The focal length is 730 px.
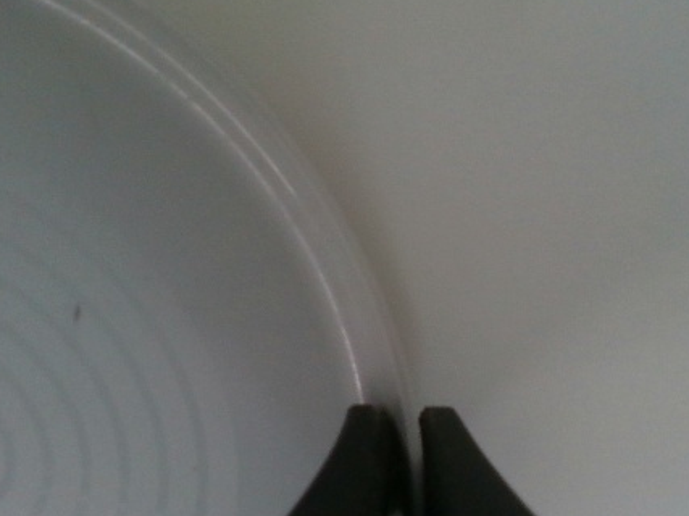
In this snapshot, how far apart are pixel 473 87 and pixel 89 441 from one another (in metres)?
0.09

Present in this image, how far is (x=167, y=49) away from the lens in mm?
115

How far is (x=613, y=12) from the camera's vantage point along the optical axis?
10.9cm

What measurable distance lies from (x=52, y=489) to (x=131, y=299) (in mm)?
43

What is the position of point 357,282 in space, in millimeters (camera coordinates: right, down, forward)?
(2, 4, 122)

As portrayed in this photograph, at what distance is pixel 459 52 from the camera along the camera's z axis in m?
0.11

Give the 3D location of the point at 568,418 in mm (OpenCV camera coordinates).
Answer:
(39, 28, 127)

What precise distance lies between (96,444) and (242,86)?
0.07 meters

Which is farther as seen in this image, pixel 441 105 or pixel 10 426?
pixel 10 426

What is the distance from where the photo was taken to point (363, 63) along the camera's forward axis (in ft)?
0.37

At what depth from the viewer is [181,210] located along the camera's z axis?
0.12 meters

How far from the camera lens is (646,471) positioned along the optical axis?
129mm

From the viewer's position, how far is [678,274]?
11.9 cm

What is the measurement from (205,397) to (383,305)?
3.6 cm

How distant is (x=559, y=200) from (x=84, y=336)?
3.32 inches

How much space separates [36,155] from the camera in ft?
0.40

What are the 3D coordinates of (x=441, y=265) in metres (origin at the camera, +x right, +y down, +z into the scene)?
(0.016, 0.001, 0.120)

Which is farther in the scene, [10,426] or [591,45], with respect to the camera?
[10,426]

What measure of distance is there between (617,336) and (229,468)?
0.07 m

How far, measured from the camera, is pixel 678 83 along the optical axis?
4.36 inches
